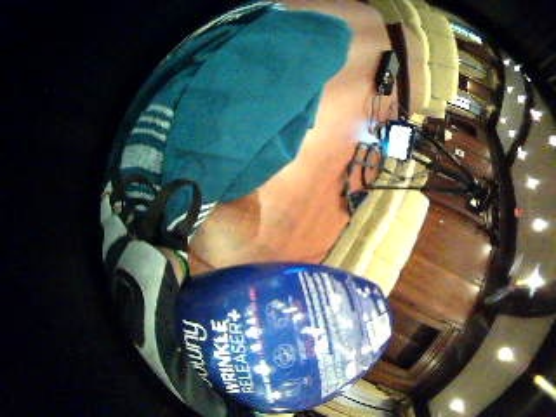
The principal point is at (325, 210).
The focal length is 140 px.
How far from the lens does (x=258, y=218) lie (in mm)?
192

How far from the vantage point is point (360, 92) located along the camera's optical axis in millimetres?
216

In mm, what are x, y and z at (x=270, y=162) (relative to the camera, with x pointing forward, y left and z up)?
(147, 63, 54)

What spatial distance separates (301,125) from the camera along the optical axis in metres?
0.15

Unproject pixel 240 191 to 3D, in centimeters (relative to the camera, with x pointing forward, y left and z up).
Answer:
(14.4, 9.8, 2.1)

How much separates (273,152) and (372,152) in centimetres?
29.4

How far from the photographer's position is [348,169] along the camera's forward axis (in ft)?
1.01

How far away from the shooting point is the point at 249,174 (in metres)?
0.14

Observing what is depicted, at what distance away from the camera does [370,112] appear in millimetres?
273

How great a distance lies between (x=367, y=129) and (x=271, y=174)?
0.859 feet

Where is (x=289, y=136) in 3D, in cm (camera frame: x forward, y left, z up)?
(14.8, 4.3, 8.6)

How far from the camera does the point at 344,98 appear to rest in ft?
0.65

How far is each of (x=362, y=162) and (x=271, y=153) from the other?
240 millimetres

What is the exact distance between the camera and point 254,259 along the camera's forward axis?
8.32 inches

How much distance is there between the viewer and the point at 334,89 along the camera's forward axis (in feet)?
0.57
